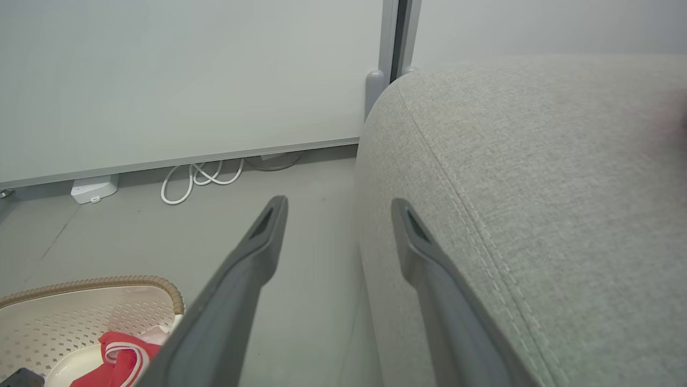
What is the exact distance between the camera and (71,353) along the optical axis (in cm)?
36.7

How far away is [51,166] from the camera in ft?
1.83

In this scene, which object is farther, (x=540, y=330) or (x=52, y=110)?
(x=52, y=110)

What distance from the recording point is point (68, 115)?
492 millimetres

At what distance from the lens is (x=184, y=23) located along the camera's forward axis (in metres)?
0.43

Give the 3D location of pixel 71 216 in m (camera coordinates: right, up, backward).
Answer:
(-0.642, -0.060, -0.591)

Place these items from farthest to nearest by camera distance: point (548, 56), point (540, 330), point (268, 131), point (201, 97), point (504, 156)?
point (268, 131)
point (201, 97)
point (548, 56)
point (504, 156)
point (540, 330)

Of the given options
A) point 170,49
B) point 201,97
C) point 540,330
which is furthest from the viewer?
point 201,97

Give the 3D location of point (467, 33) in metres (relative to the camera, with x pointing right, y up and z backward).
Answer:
(0.256, 0.321, -0.521)

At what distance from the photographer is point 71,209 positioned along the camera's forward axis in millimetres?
605

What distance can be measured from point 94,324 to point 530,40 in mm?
947

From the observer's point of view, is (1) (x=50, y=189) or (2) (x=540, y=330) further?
(1) (x=50, y=189)

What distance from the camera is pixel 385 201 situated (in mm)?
234

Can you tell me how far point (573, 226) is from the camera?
12.5 centimetres

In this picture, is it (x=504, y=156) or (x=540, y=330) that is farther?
(x=504, y=156)

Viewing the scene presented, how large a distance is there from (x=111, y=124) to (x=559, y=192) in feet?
2.36

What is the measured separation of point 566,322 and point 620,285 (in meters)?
0.03

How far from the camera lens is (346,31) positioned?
483 mm

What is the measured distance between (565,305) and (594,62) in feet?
0.93

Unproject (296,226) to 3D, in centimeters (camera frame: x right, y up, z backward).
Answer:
(-9.9, -7.6, -56.5)

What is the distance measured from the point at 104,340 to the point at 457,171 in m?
0.50

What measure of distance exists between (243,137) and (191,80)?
0.500 ft

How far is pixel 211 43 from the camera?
457mm
